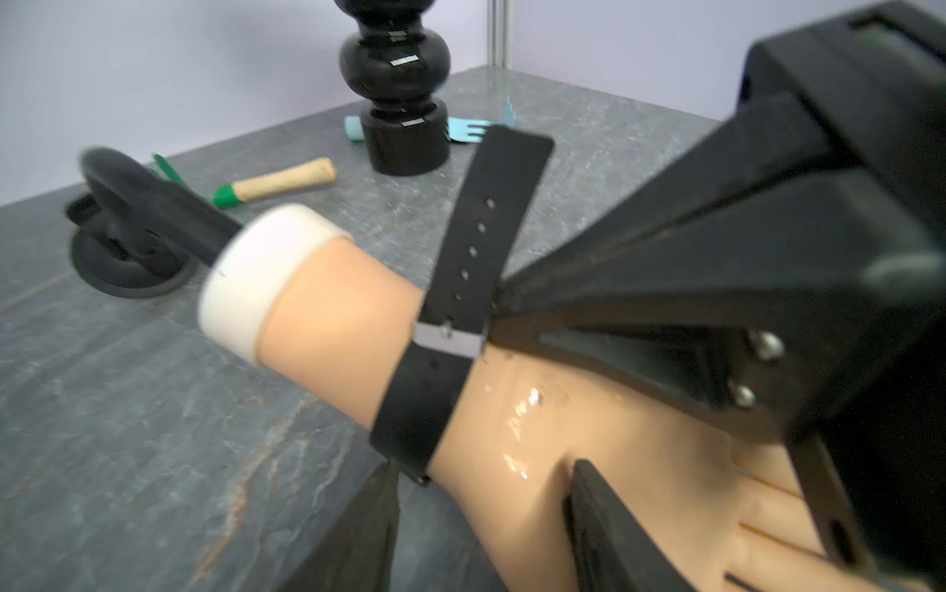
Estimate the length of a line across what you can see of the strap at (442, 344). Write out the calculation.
Real size ≈ 8.9 cm
Edge pixels: (398, 466), (521, 132)
Size in pixels = sqrt((521 - 398)^2 + (466 - 132)^2) = 356 px
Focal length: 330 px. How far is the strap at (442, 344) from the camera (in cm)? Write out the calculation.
Depth = focal length * real size / size in pixels = 330 * 8.9 / 356 = 8.2 cm
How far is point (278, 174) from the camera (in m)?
0.325
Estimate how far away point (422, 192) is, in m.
0.328
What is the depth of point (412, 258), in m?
0.259
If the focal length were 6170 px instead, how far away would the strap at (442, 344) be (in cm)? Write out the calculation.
Depth = focal length * real size / size in pixels = 6170 * 8.9 / 356 = 154.2 cm
